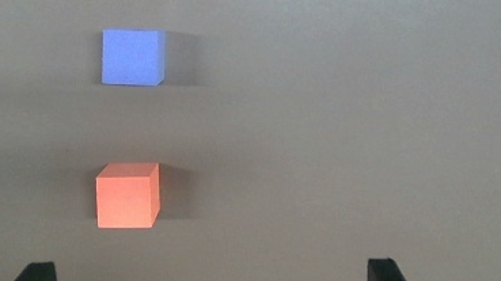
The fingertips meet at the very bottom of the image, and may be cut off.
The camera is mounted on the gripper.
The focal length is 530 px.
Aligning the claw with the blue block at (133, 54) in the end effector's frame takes 4.3 inches left and 1.5 inches up.
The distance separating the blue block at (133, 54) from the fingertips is 17.2 inches.
